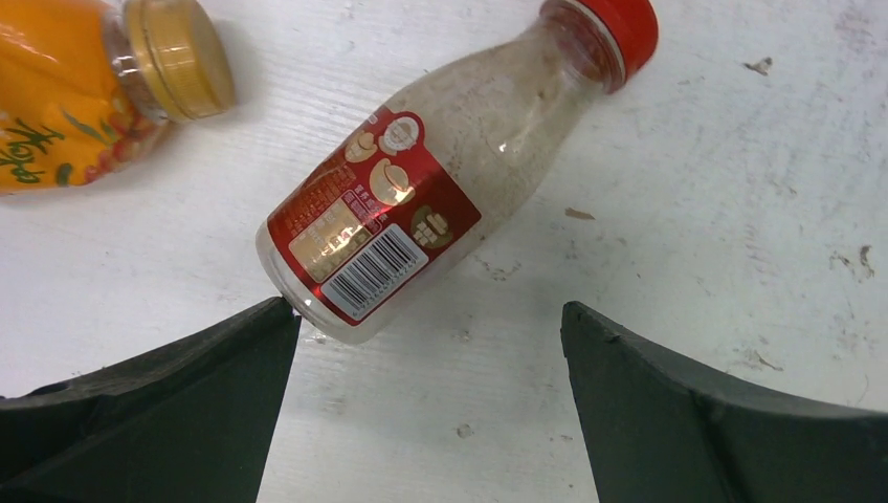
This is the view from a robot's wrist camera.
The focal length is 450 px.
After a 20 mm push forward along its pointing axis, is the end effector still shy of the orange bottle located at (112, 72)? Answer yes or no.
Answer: yes
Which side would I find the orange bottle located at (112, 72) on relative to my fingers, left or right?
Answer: left
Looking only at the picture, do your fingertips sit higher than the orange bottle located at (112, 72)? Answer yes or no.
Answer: no
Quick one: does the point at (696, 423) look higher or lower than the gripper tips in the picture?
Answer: lower
